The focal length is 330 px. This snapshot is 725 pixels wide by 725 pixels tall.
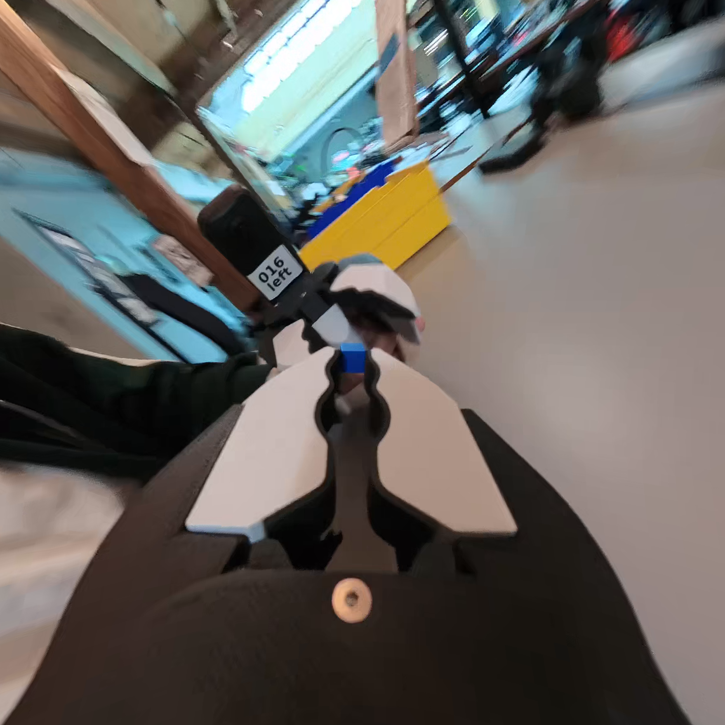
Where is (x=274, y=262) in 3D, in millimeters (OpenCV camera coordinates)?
(-70, -77, 259)

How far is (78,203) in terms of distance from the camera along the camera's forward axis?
4.400 meters

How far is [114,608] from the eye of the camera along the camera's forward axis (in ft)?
0.164

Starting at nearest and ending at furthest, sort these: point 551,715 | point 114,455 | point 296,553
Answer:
point 551,715
point 296,553
point 114,455

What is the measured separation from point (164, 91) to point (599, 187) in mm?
6282

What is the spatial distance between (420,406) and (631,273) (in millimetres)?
238

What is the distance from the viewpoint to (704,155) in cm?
28.7

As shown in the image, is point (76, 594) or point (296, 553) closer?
point (76, 594)

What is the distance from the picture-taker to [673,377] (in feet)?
0.568

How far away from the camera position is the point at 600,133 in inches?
17.90

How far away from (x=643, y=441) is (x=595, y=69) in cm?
60.2

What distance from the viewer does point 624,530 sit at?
0.140 metres

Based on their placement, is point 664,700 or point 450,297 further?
point 450,297

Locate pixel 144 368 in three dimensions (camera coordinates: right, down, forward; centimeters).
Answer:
(-26.2, 0.8, 39.1)

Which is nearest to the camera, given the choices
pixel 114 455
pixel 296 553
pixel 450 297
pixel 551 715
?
pixel 551 715

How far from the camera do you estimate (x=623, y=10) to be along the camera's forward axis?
1.857 m

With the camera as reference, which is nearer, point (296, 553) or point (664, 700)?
point (664, 700)

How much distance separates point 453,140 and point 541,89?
641mm

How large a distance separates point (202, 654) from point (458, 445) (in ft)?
0.211

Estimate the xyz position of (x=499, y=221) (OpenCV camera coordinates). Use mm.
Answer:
(180, -186, 450)

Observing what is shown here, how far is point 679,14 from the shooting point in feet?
5.721

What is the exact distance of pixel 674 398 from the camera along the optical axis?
0.544 feet
